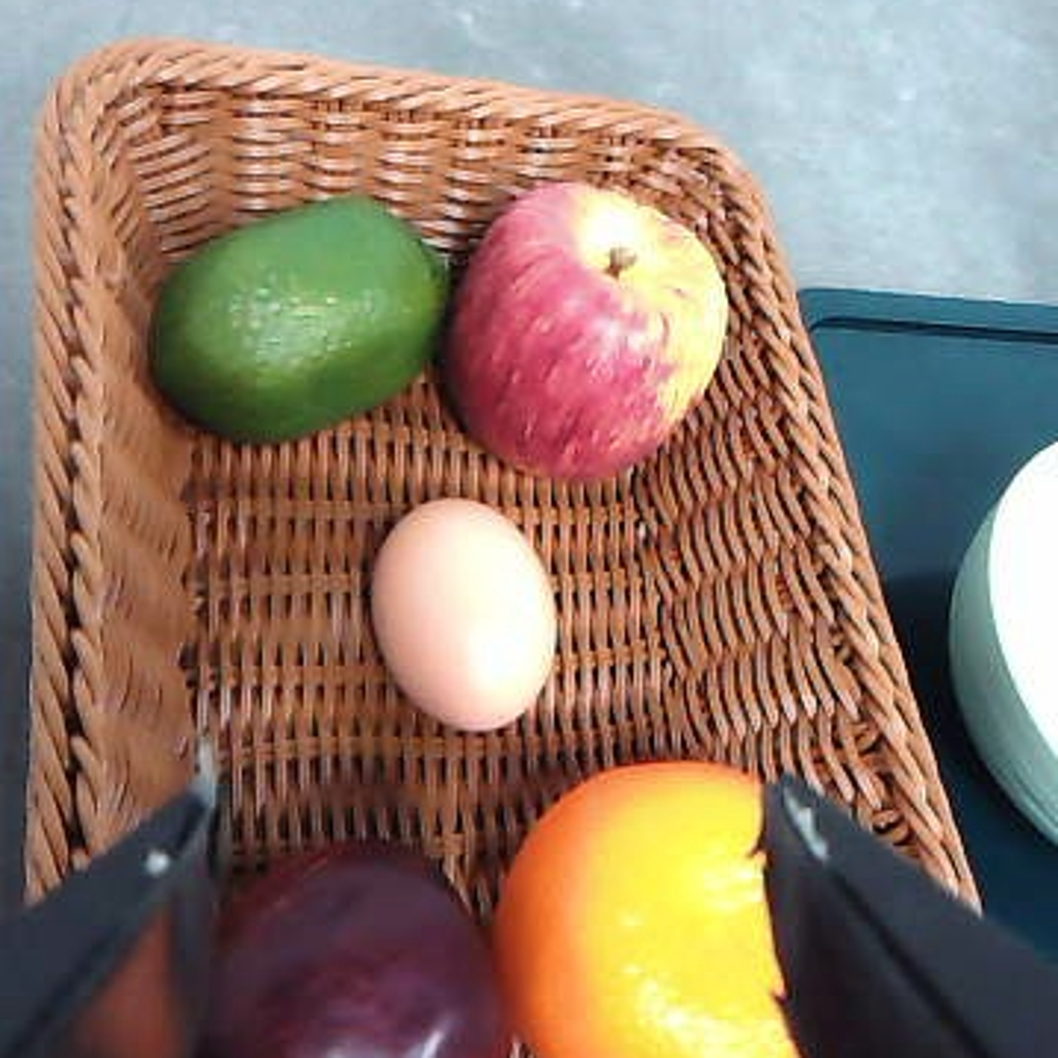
1. If a hook dragged the tray @ (950, 390) horizontally until it reached the nearer side edge of the picture, would it move left or right?
right
2. Would nudging the green fruit @ (296, 322) leftward in the camera's view give it more room from the egg @ (458, 582)?
yes
3. Which has less clearance from the photo's top edge, the green fruit @ (296, 322) or the egg @ (458, 582)?
the green fruit
4. For the part of the basket @ (204, 561) to be deleted by the crop, which half of the frame should be trimmed off, left or right?
left
5. Where would the green fruit @ (296, 322) land, top or bottom, once the image is given a quarter-turn clockwise?
top
